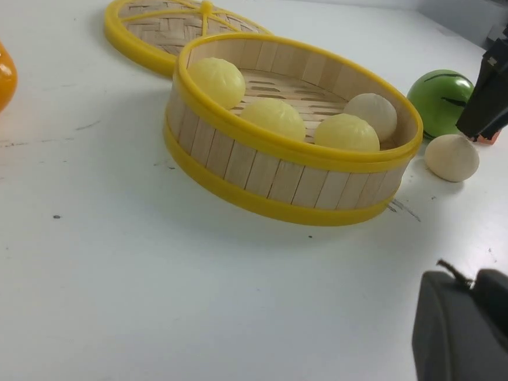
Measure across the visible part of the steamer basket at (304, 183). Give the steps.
Actual span ~ 19.8 cm
Opposite edges: (171, 92), (404, 169)
Apparent span = sqrt((404 - 171)**2 + (169 - 92)**2) = 245 px
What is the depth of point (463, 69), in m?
0.865
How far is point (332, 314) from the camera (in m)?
0.336
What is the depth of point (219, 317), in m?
0.310
